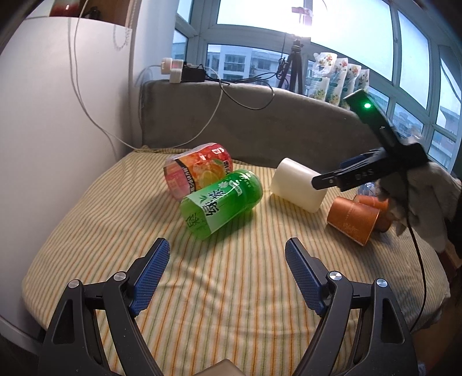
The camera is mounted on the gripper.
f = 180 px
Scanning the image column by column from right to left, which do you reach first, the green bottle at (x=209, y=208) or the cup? the cup
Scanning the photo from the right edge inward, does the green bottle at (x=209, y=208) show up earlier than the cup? no
